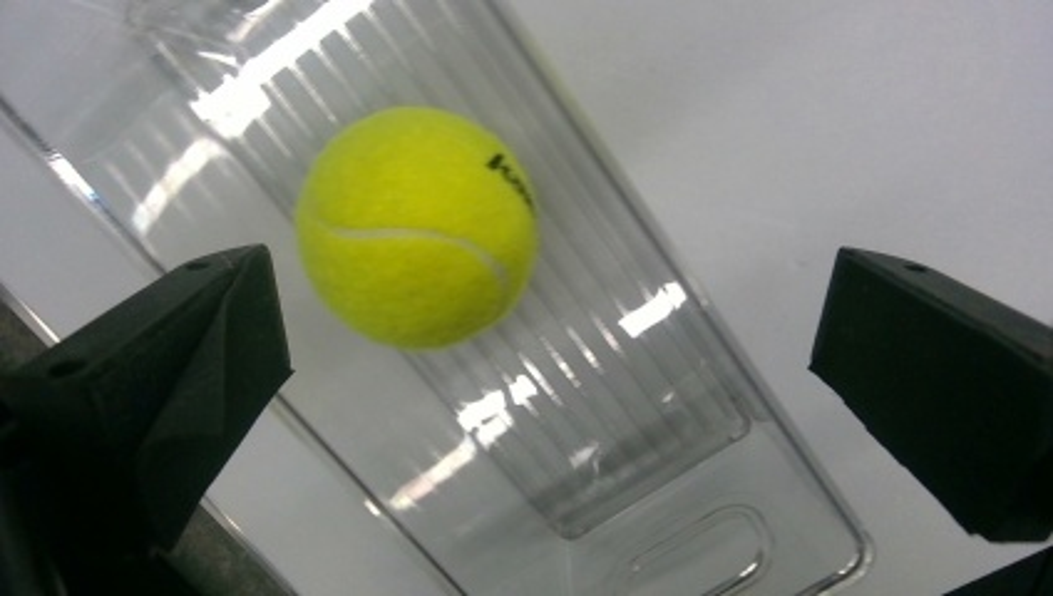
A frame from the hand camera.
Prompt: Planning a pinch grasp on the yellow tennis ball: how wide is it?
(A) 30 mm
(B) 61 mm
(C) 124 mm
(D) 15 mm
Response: B

